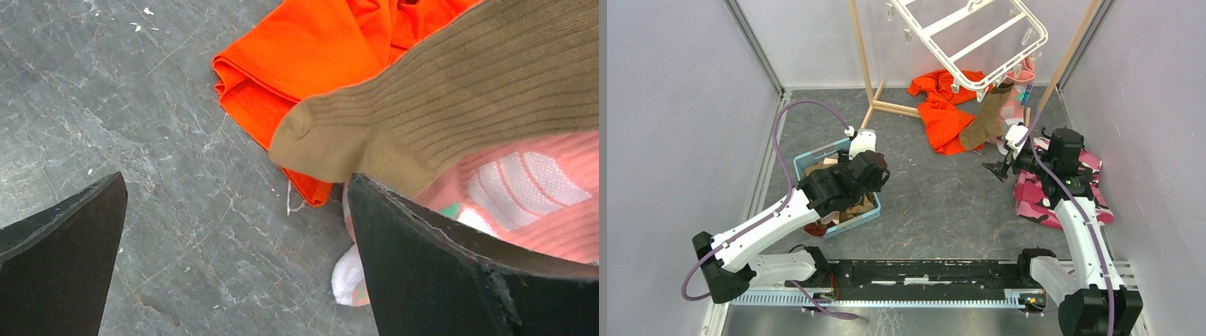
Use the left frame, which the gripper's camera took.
the pink sock at (x=548, y=192) left-right offset	Right by 15.9 cm.
left or right the brown sock at (x=508, y=76)	Right.
tool tip to the pink sock at (x=548, y=192) along axis	2.9 cm.
